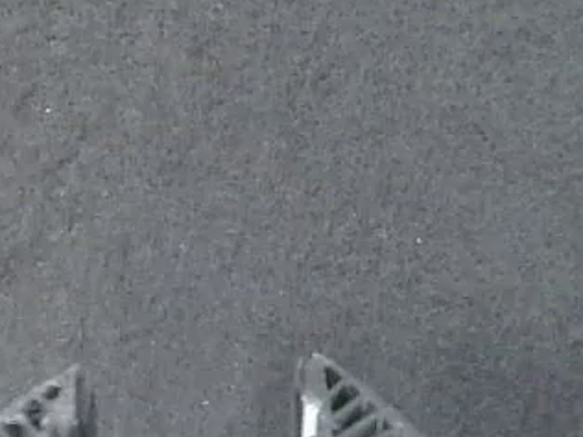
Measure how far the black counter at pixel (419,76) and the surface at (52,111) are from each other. ~0.088 m
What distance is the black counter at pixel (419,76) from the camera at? ~0.209 m
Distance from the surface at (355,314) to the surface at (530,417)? ~0.042 m
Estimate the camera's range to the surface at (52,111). ~0.200 m
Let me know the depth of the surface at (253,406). ~0.180 m
